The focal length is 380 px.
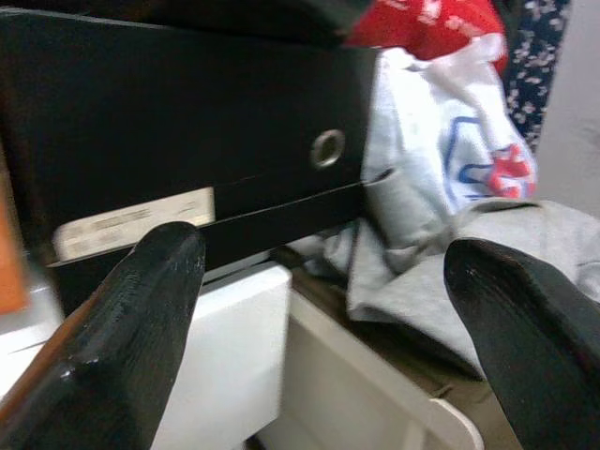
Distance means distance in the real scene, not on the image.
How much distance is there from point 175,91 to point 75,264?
0.088m

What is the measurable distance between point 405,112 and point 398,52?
0.313 feet

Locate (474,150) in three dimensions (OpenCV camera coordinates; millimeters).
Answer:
(168, -71, 367)

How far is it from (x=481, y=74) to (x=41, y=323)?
1.331ft

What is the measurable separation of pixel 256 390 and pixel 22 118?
24.8 centimetres

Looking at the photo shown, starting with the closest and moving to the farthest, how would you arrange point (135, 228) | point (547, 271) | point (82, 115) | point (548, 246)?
point (547, 271) < point (82, 115) < point (135, 228) < point (548, 246)

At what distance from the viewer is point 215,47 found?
0.167 metres

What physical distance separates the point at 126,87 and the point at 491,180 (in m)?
0.338

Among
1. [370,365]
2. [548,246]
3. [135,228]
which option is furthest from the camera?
[548,246]

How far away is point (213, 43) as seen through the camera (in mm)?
166

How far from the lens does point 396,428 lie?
22.4 cm

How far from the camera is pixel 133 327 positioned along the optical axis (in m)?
0.059

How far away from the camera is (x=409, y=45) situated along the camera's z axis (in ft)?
1.350

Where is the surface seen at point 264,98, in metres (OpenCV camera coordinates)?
(-0.019, -0.064, 0.197)

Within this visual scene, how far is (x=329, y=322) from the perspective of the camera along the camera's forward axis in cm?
25.3

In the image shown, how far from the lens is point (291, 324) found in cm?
29.0

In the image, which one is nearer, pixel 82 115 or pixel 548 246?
pixel 82 115

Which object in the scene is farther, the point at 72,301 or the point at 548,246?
the point at 548,246

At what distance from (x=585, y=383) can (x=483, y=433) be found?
172 millimetres

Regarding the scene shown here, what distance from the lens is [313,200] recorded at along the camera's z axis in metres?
0.254

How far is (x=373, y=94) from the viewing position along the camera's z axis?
0.252 meters

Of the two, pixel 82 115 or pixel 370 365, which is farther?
pixel 370 365

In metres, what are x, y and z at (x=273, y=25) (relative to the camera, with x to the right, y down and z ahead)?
(-0.013, -0.092, 0.176)
